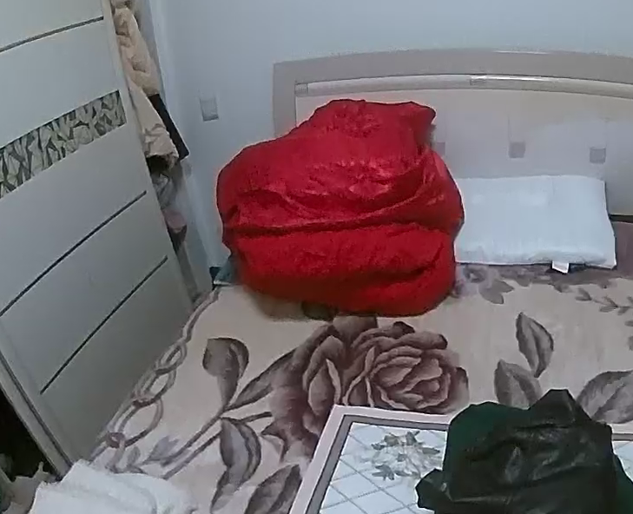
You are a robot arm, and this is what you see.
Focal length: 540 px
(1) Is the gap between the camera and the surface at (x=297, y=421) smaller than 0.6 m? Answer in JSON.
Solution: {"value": false}
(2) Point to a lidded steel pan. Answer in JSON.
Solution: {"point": null}
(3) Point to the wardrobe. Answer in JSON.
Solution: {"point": [3, 181]}
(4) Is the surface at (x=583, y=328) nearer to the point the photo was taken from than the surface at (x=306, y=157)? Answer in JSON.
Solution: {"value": true}
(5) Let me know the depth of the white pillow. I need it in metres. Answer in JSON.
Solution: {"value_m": 1.47}
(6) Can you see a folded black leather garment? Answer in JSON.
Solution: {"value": true}
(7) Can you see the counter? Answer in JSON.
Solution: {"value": false}
